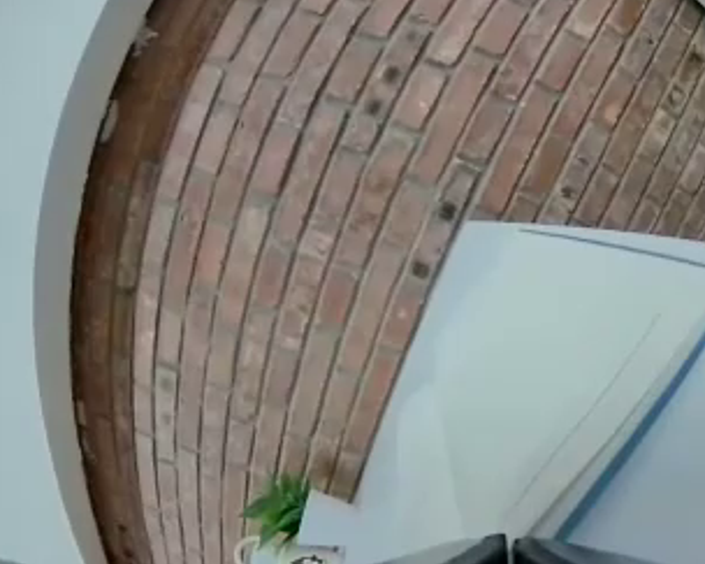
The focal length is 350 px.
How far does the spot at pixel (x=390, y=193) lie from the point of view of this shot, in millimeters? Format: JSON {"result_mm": 625}
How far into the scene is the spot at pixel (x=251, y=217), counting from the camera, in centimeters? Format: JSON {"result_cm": 67.0}
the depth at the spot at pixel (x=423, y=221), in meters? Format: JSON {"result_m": 0.622}
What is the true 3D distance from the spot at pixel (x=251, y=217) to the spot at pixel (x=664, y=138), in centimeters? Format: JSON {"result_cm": 79.8}
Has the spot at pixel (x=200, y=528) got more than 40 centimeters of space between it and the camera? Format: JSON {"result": true}
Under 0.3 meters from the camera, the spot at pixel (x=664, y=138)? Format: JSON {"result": false}
